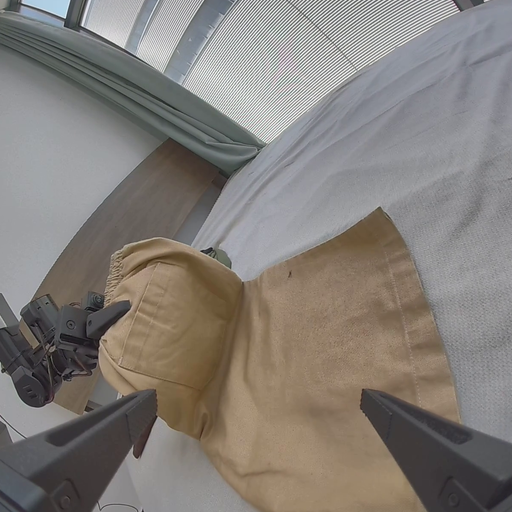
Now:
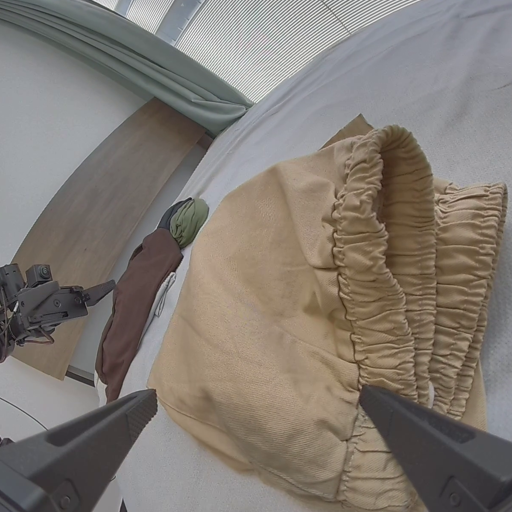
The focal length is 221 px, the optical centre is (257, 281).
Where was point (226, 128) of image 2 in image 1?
[239, 168]
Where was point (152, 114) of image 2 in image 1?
[167, 155]
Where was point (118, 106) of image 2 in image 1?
[133, 146]
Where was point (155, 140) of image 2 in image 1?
[171, 181]
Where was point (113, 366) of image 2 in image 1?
hidden
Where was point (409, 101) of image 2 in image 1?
[425, 185]
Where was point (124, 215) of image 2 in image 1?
hidden
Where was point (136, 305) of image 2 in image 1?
hidden
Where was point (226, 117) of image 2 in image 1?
[239, 158]
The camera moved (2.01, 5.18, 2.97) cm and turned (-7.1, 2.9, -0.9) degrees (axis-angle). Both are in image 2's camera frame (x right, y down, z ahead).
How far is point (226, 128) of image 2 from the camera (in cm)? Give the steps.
In image 1: (239, 168)
Lens distortion: too large to triangulate
Depth ~ 107.9 cm
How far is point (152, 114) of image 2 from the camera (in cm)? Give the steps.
In image 1: (167, 155)
Lens distortion: too large to triangulate
Depth ~ 99.7 cm
